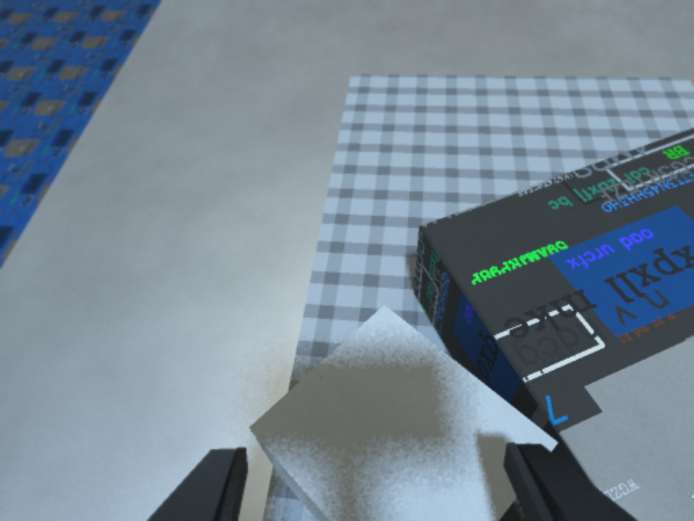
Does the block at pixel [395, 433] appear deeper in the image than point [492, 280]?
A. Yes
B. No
B

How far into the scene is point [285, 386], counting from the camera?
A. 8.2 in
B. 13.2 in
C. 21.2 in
A

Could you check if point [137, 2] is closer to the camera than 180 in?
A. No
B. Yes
B

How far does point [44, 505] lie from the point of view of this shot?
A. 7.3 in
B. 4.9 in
A

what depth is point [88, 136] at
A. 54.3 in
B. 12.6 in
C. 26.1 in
B

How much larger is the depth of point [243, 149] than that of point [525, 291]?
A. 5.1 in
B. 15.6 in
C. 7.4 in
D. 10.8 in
A

